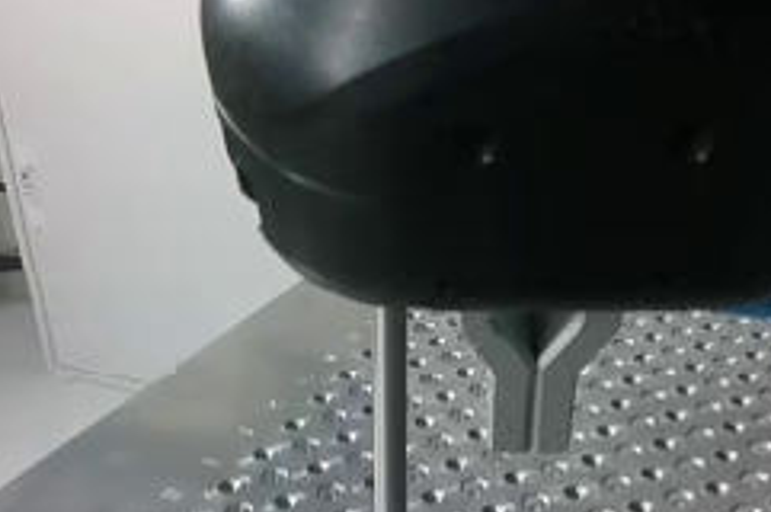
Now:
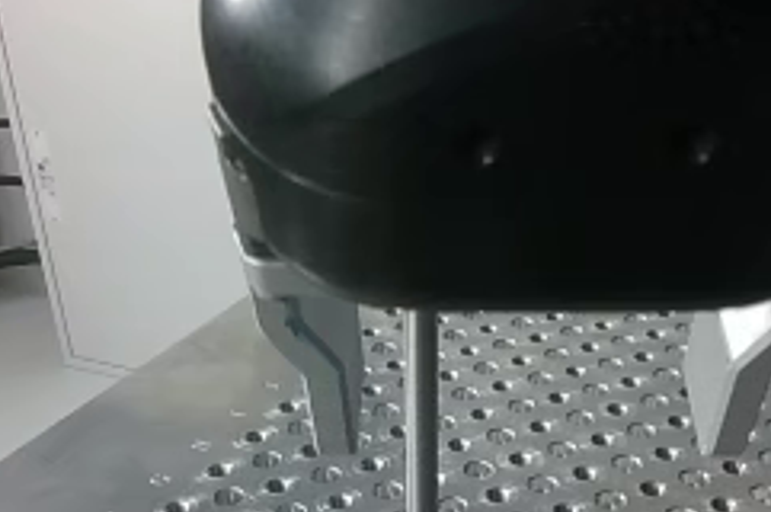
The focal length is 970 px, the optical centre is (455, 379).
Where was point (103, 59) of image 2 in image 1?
[89, 68]
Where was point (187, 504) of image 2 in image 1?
out of view
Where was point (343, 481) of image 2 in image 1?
out of view
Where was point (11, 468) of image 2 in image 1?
out of view
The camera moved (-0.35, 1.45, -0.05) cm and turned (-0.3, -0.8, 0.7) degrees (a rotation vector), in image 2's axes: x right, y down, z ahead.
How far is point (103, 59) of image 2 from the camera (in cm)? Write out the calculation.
Same point in image 1: (89, 68)
Lens distortion: small
Without the rotation = (89, 68) rotated by (0.3, 0.8, -0.7) degrees = (100, 68)
Shift in y = 68 - 59 = 9 px, too small to triangulate
Depth ≈ 140.1 cm
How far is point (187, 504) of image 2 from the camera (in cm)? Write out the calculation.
Same point in image 1: out of view, so can't triangulate
Depth ≈ 27.4 cm
